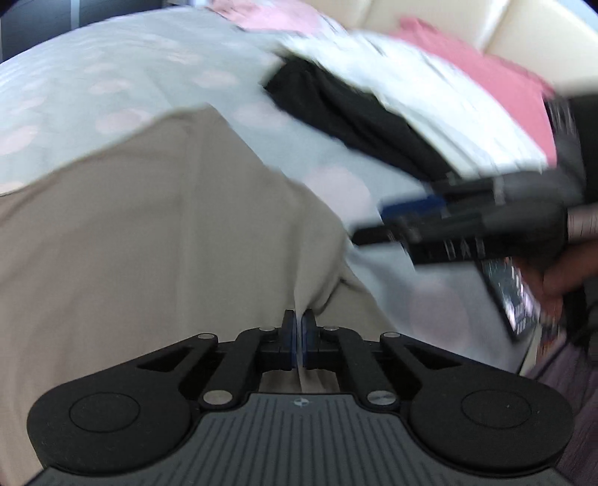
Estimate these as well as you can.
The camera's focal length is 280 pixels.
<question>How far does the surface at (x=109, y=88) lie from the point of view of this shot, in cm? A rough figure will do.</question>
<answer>32 centimetres</answer>
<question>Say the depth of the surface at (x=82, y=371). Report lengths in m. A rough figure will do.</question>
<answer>0.12 metres</answer>
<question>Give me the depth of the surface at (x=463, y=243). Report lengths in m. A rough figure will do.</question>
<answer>0.12 metres</answer>
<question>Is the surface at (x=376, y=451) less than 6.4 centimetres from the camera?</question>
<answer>yes</answer>
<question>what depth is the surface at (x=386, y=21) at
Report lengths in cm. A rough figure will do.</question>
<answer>72 centimetres</answer>
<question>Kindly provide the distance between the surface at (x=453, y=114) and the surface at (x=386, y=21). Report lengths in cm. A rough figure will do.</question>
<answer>68 centimetres</answer>
